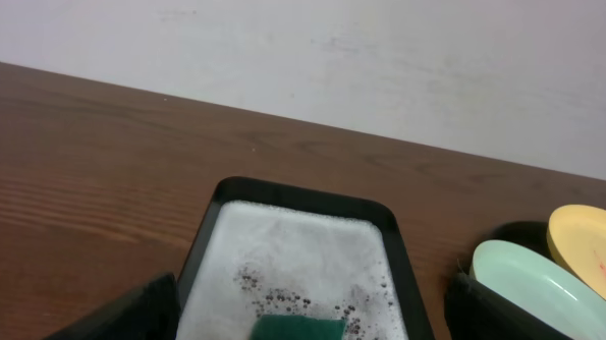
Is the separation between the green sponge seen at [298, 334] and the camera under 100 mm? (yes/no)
no
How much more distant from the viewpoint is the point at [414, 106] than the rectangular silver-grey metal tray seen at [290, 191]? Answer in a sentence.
The camera's distance to the point at [414, 106] is greater than its distance to the rectangular silver-grey metal tray seen at [290, 191] by 250 mm.
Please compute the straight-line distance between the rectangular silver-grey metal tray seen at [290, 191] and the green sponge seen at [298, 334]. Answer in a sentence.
Measured point to point, the rectangular silver-grey metal tray seen at [290, 191] and the green sponge seen at [298, 334] are 152 mm apart.
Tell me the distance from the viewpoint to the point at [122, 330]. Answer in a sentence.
From the viewpoint of this photo, the point at [122, 330] is 69 mm away.
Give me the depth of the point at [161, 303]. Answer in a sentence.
The distance between the lens and the point at [161, 303] is 86 mm.
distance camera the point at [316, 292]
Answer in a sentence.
Measured from the camera, the point at [316, 292] is 278 mm away.
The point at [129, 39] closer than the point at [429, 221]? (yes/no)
no
